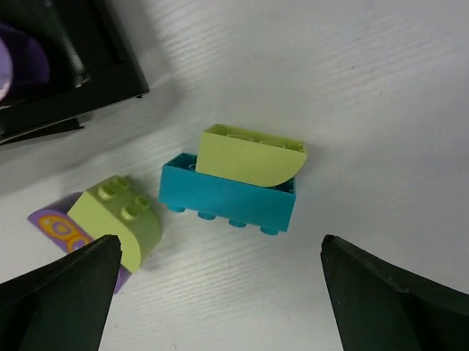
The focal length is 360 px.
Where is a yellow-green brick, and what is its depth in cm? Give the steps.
Position in the image: (109, 208)
Edges: (88, 189), (153, 248)
Size in the image = √((153 − 88)² + (248 − 189)²) = 88 px
Physical size ≈ 4.7 cm
Distance = focal length × physical size ÷ size in the image = 360 × 4.7 ÷ 88 = 19.2 cm
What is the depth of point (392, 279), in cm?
9.3
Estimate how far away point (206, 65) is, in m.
0.178
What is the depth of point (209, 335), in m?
0.226
